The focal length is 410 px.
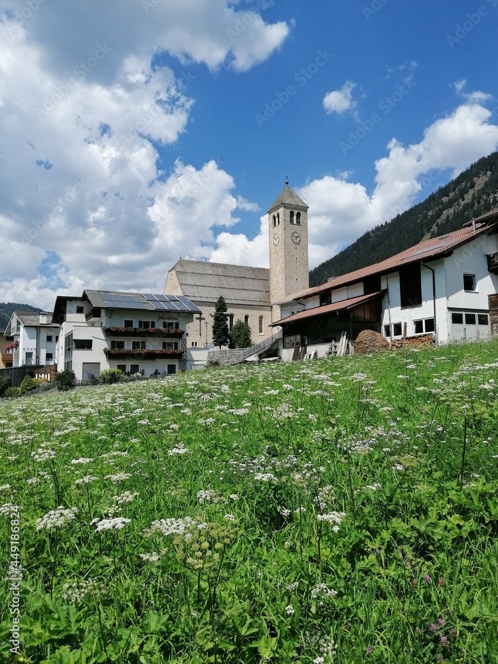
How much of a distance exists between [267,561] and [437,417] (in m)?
3.61

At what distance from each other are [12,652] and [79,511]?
1629 millimetres

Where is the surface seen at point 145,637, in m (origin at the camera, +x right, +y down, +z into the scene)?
(-0.69, 2.02, 2.75)

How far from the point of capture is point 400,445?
4918 mm

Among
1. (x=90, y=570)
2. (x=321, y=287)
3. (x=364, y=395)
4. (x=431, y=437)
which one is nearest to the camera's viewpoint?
(x=90, y=570)

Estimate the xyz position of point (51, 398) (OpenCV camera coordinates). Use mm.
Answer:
(-7170, 2422, 15055)

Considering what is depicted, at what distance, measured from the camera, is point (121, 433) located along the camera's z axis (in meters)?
7.24

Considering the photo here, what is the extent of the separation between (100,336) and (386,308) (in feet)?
99.1

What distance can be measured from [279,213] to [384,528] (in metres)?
79.3

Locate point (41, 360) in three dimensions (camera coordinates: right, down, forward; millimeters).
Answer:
(-35302, 4801, 70562)

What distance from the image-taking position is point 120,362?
45.9 m

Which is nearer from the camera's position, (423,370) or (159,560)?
(159,560)

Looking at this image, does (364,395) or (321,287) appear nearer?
(364,395)

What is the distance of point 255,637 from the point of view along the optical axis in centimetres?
289

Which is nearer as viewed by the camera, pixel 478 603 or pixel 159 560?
pixel 478 603

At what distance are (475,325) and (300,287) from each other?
50915 millimetres

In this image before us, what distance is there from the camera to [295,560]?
3.35m

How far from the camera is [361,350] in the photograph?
86.4 feet

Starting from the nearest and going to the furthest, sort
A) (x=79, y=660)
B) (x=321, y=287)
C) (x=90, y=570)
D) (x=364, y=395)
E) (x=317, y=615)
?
(x=79, y=660) < (x=317, y=615) < (x=90, y=570) < (x=364, y=395) < (x=321, y=287)

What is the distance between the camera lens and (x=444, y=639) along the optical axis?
265cm

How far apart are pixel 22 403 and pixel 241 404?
943 centimetres

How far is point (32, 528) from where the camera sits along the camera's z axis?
13.7 feet

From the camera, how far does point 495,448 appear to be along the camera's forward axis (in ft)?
15.7
